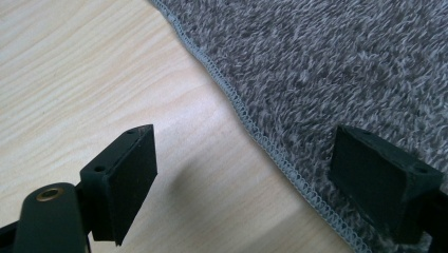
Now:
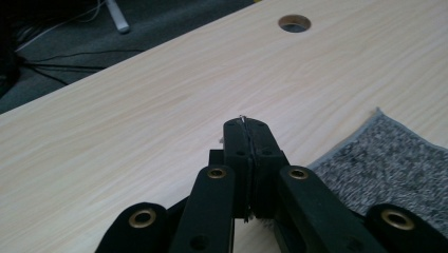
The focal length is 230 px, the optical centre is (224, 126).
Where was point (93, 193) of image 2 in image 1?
out of view
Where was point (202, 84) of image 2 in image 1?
out of view
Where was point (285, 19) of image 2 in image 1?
out of view
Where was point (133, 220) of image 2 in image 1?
on the gripper
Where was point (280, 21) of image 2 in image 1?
out of view
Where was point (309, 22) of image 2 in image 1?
out of view
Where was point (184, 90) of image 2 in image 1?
out of view
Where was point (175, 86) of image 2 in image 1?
out of view
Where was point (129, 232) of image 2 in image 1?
on the gripper
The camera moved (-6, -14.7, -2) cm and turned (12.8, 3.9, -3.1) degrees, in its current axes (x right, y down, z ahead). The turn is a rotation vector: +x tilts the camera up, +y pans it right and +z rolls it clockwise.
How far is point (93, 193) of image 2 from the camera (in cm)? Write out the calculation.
Match in image 1: out of view, so can't triangulate
Depth by eye ≈ 22.1 cm
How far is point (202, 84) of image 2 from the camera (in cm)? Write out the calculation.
Match in image 1: out of view, so can't triangulate
Depth by eye ≈ 29.4 cm
